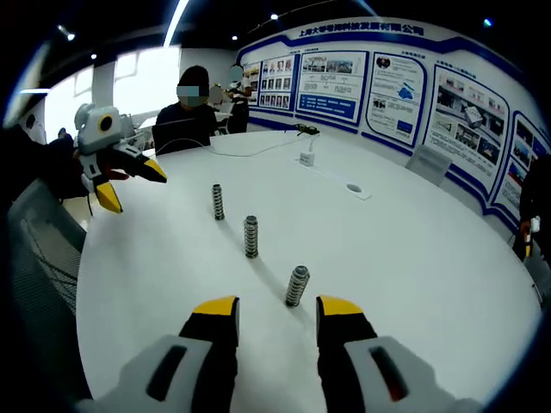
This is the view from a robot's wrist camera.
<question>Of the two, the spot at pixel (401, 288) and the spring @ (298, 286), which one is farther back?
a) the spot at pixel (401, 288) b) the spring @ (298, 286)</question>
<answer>a</answer>
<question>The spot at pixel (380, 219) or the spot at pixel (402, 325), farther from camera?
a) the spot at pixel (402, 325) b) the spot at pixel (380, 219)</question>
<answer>b</answer>
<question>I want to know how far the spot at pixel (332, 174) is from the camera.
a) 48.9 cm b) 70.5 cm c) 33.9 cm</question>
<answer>a</answer>
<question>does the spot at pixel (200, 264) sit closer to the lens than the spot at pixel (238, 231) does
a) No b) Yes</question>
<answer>b</answer>
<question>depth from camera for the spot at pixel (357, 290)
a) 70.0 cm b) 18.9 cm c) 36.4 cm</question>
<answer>b</answer>
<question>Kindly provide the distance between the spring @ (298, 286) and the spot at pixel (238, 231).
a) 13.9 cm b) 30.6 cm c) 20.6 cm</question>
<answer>a</answer>
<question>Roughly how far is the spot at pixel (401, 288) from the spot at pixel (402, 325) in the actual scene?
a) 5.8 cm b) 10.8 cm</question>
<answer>a</answer>
